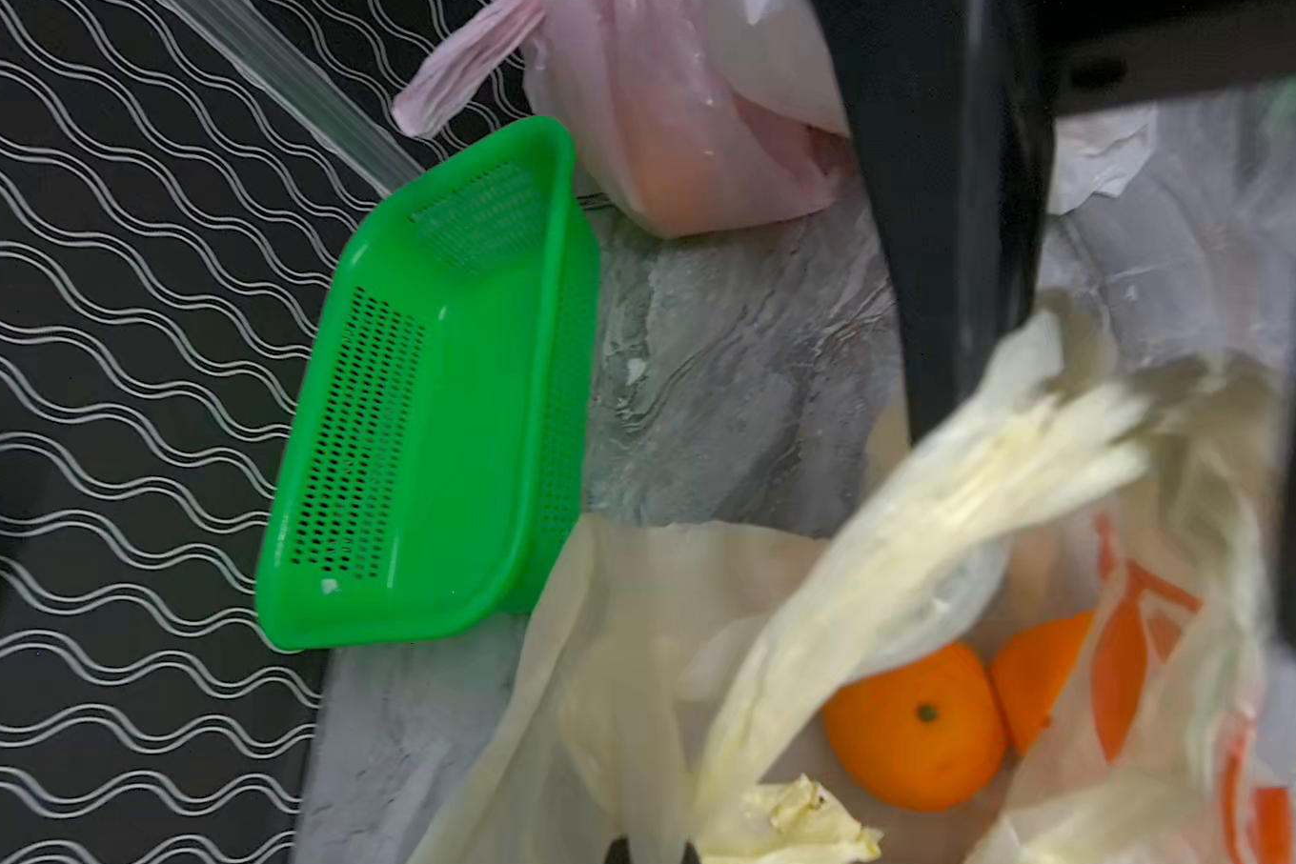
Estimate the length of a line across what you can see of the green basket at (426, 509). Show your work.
True size ≈ 37.1 cm
Edges: (394, 640), (517, 122)
Size in the image = √((517 - 394)² + (640 - 122)²) = 532 px
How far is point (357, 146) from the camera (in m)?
0.72
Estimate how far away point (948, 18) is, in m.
0.07
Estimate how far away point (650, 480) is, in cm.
44.6
